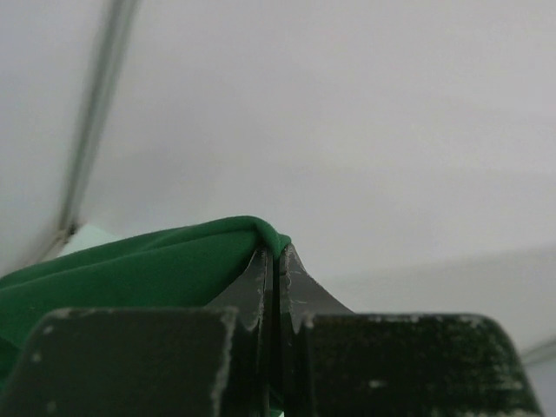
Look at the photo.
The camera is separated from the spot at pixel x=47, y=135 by 0.467 metres.
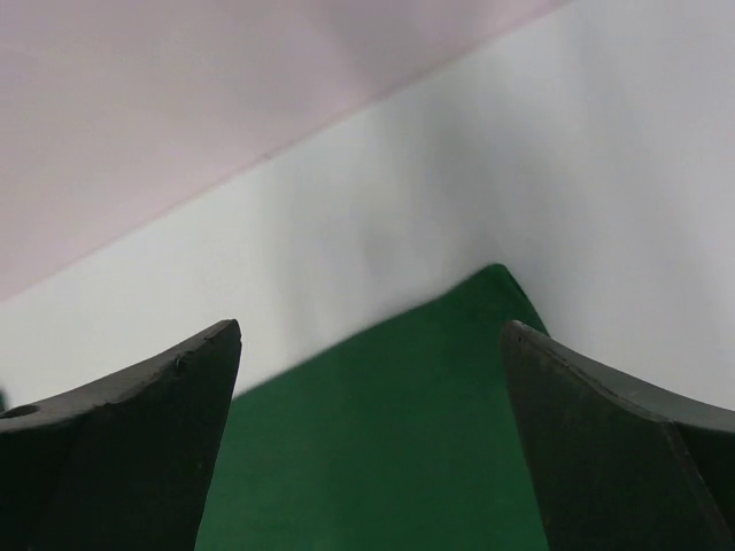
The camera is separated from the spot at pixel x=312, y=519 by 0.231 metres.
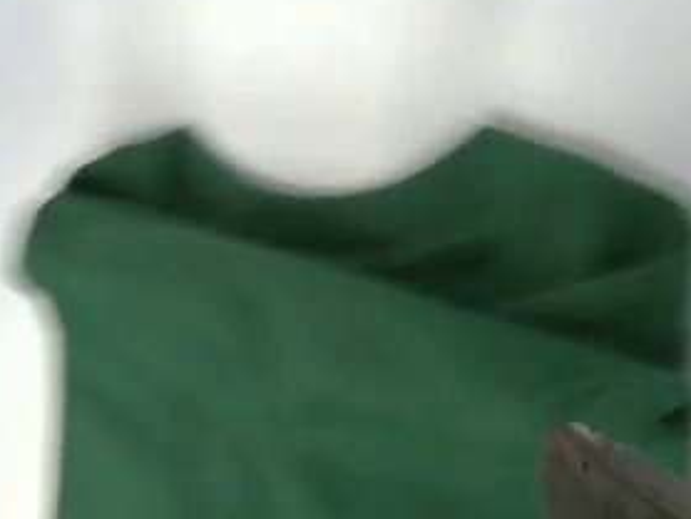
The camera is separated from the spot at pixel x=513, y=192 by 0.279 metres.
